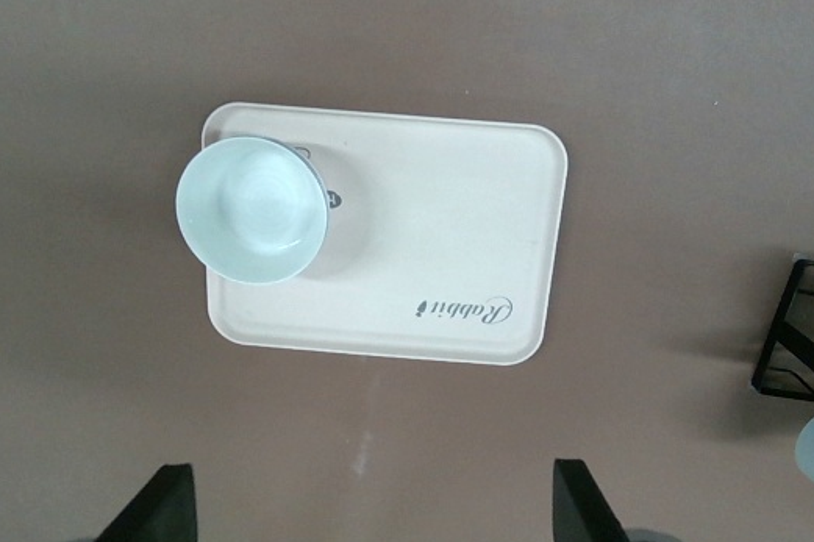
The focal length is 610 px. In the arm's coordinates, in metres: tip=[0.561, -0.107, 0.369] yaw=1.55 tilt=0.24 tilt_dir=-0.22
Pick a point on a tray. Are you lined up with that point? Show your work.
Tray: pixel (441, 238)
Going straight down, the gripper lands at: (423, 179)
Offset right in the image ≈ 0.015 m
Offset up in the image ≈ -0.052 m
Image right, in the arm's axes = (cos(yaw), sin(yaw)) = (cos(1.55), sin(1.55)) = (0.021, 1.000)
Image up, in the arm's axes = (-sin(yaw), cos(yaw)) = (-1.000, 0.021)
Move = offset right × image right + offset up × image up = 0.015 × (0.021, 1.000) + (-0.052) × (-1.000, 0.021) = (0.052, 0.014) m
Goal = tip + move = (0.561, -0.107) + (0.052, 0.014) = (0.613, -0.093) m
Distance to move = √(0.052² + 0.014²) = 0.054 m
Lined up (within 0.02 m)? 0.054 ≥ 0.02, so no
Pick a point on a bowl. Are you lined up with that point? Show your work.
Bowl: pixel (253, 211)
Going straight down, the gripper lands at: (423, 179)
Offset right in the image ≈ -0.145 m
Offset up in the image ≈ -0.023 m
Image right, in the arm's axes = (cos(yaw), sin(yaw)) = (cos(1.55), sin(1.55)) = (0.021, 1.000)
Image up, in the arm's axes = (-sin(yaw), cos(yaw)) = (-1.000, 0.021)
Move = offset right × image right + offset up × image up = -0.145 × (0.021, 1.000) + (-0.023) × (-1.000, 0.021) = (0.020, -0.145) m
Goal = tip + move = (0.561, -0.107) + (0.020, -0.145) = (0.581, -0.252) m
Distance to move = √(0.020² + (-0.145)²) = 0.146 m
Lined up (within 0.02 m)? 0.146 ≥ 0.02, so no
